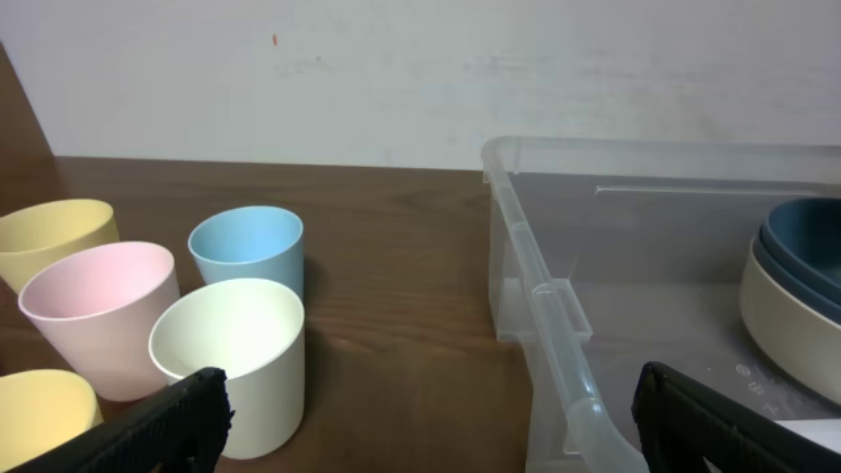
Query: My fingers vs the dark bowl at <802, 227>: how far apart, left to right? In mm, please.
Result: 285 mm to the right
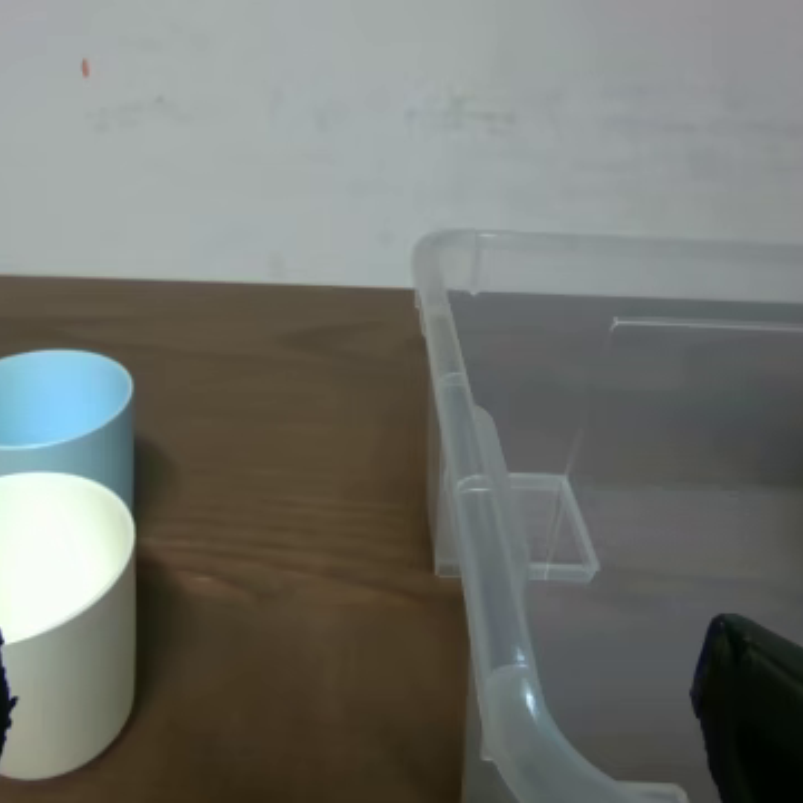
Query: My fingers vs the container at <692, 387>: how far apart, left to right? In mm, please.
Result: 175 mm to the right
